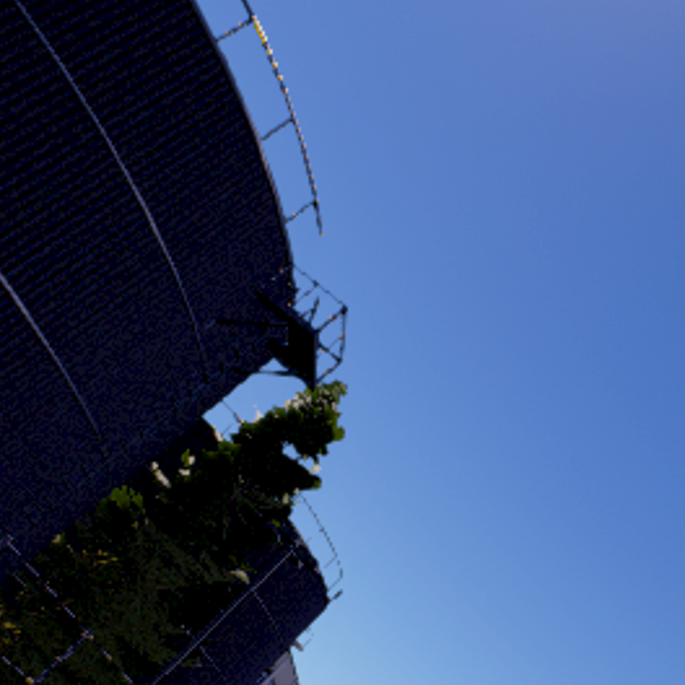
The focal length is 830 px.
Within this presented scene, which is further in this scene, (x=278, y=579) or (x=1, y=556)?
(x=278, y=579)

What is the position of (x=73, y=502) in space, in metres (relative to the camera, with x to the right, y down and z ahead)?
(-6.43, 3.98, 20.13)

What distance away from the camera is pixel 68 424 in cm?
1799

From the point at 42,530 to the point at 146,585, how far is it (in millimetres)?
8708

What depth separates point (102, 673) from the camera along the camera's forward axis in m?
26.5

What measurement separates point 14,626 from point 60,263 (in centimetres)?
1553

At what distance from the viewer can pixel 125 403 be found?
19111 millimetres

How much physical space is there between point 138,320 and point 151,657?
14134mm

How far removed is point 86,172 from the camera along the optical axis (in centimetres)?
1663

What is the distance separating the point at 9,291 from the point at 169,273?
343 cm

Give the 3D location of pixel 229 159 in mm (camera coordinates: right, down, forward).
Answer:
(-2314, -3660, 18569)

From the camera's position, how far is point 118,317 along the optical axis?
17779 mm

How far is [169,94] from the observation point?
1747 centimetres

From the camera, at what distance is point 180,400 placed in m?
21.0

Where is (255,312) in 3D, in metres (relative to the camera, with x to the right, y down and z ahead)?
(-2.10, -0.56, 21.17)

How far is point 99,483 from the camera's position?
20.7m

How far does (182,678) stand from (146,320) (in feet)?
66.0

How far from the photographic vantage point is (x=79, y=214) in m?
16.6

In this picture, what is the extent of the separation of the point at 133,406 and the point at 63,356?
263cm
